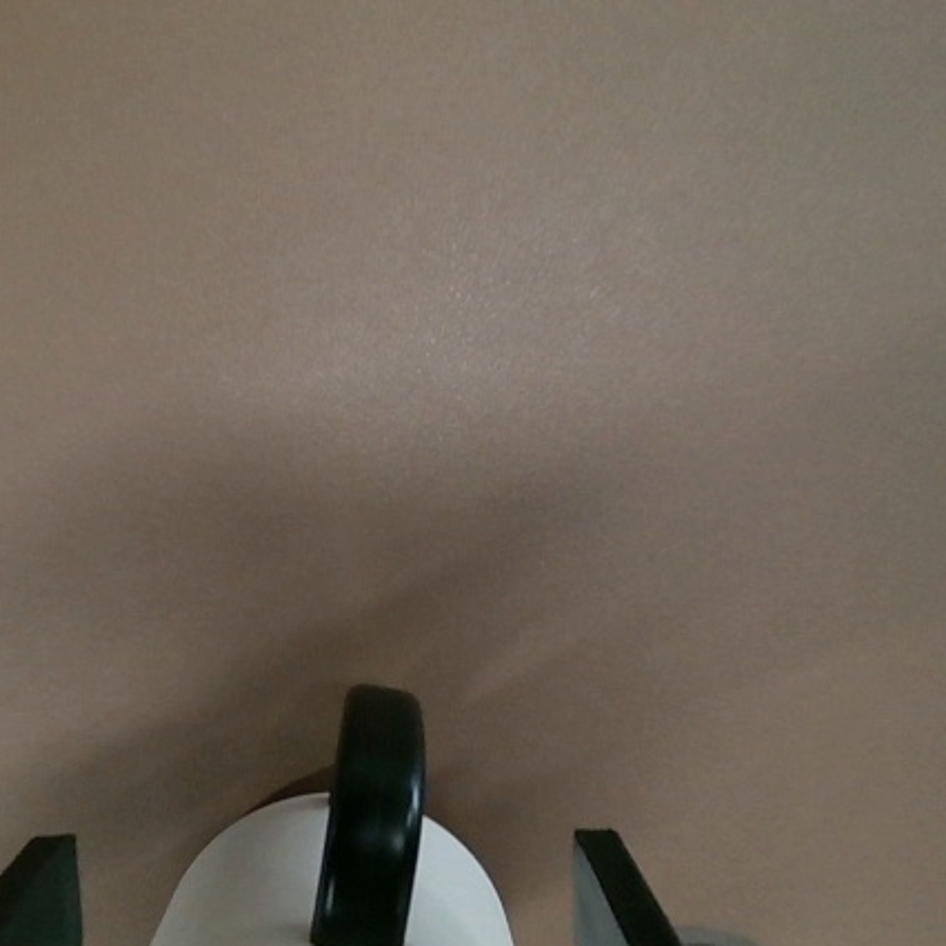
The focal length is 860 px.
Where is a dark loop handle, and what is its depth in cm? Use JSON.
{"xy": [380, 776], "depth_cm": 15.2}
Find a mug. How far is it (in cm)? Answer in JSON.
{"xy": [336, 933], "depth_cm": 14.8}
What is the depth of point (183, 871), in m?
0.228
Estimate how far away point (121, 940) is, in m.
0.229
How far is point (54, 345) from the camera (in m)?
0.214
